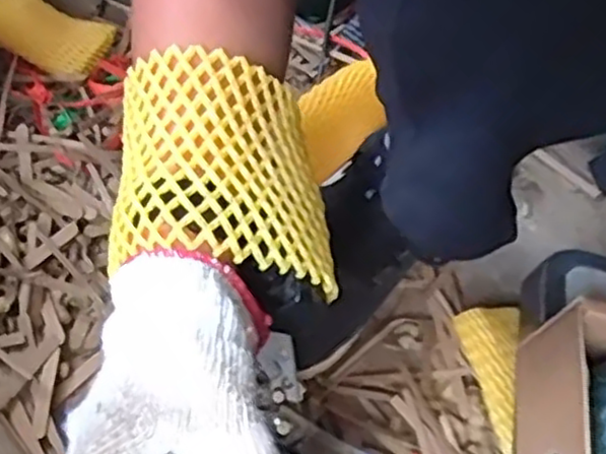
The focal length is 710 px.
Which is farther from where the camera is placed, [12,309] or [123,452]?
[12,309]

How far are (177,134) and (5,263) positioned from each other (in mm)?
203

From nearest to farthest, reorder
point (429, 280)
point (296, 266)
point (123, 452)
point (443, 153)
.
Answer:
1. point (123, 452)
2. point (443, 153)
3. point (296, 266)
4. point (429, 280)

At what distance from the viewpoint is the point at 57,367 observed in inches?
17.69

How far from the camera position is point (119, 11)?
0.63 meters

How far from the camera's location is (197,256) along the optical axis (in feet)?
1.03

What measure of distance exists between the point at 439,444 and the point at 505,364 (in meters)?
0.07

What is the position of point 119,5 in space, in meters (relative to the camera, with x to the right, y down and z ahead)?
(-0.169, -0.205, 0.624)

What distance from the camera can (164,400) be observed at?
279 mm

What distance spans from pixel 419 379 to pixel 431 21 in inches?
13.29

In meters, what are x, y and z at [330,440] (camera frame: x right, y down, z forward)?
(0.014, 0.131, 0.462)

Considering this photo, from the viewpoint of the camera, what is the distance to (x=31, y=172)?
19.75 inches

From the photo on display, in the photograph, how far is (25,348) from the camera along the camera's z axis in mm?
446

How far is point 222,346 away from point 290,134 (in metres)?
0.13

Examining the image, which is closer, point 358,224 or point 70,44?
point 358,224

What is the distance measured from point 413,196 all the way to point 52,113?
1.027ft

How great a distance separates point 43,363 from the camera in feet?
1.47

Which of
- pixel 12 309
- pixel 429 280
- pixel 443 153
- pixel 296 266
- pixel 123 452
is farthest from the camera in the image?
pixel 429 280

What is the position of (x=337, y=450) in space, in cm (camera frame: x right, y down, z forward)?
(1.8, 13.7, 46.1)

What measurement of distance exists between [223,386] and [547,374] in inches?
7.62

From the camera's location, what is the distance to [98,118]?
0.51m

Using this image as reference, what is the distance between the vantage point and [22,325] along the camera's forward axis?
0.45m

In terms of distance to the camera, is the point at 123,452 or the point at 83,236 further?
the point at 83,236
